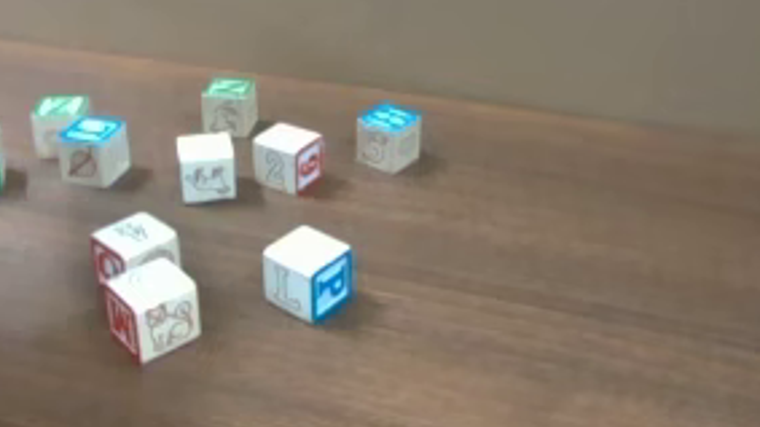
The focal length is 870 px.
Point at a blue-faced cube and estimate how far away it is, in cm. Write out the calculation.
Position in the image: (307, 259)
Edge pixels: (263, 252), (350, 295)
Span in the image = √((350 − 263)² + (295 − 252)²) = 97 px
Actual span ≈ 4.5 cm
Depth = focal length × actual span ÷ span in the image = 870 × 4.5 ÷ 97 = 40.4 cm
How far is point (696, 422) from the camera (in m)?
0.353
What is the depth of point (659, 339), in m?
0.400
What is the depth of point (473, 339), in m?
0.396
